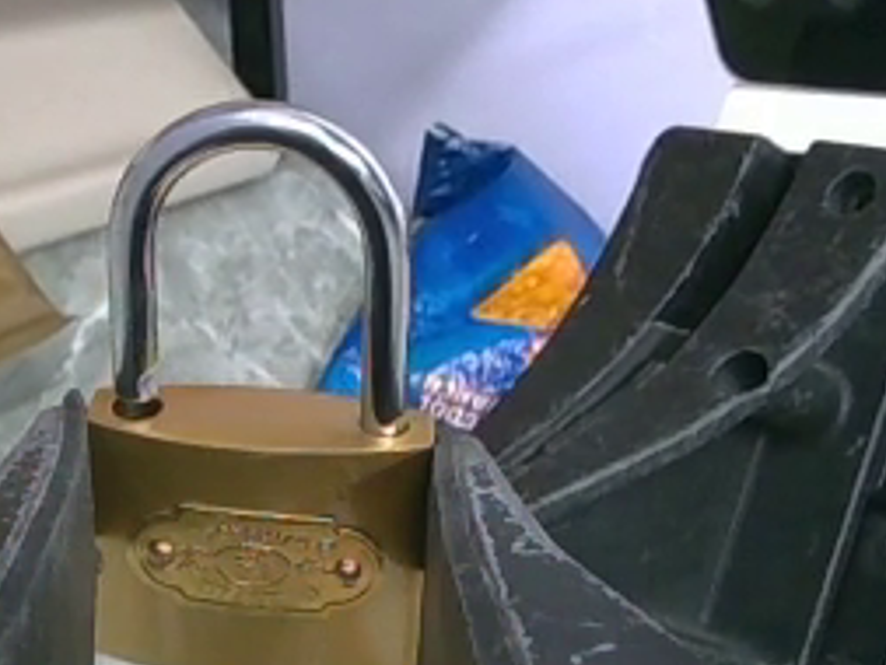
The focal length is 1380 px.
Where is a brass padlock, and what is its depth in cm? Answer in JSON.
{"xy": [257, 509], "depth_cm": 14.1}
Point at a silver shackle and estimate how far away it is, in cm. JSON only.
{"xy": [218, 131], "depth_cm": 13.6}
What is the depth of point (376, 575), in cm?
14.6
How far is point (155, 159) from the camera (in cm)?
13.7
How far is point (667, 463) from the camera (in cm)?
18.9
